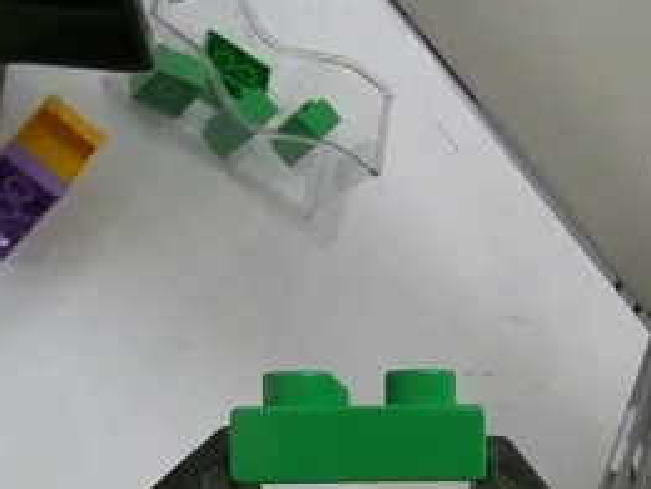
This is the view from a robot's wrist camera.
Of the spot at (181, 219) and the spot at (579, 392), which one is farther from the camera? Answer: The spot at (579, 392).
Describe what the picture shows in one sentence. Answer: A gripper holds a toy building brick above a white surface, with a clear container of bricks and a few other bricks nearby.
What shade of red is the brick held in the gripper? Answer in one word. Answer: Green
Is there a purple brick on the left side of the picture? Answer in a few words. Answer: Yes, there is.
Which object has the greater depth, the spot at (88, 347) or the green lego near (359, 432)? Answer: The spot at (88, 347).
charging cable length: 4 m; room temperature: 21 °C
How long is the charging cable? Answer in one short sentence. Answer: The charging cable is 4 m long.
